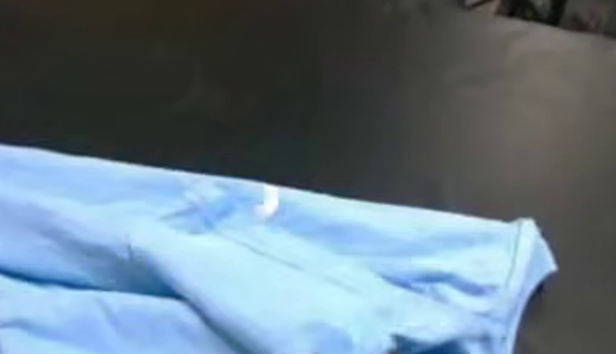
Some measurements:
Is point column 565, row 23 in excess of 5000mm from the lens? nope
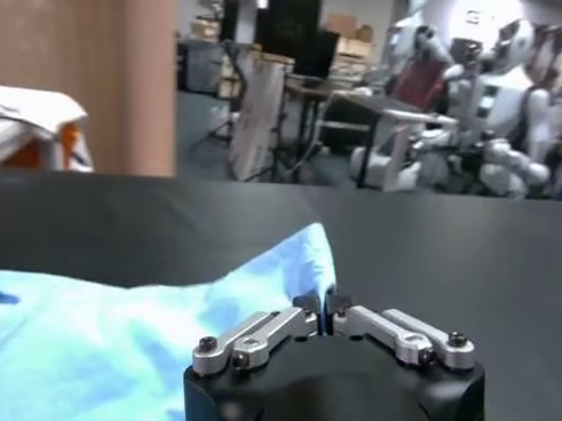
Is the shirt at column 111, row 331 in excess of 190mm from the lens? yep
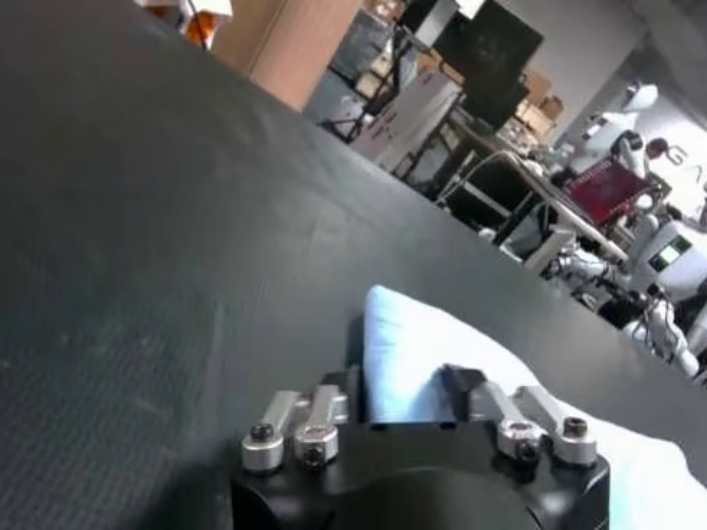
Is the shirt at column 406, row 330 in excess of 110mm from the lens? yep
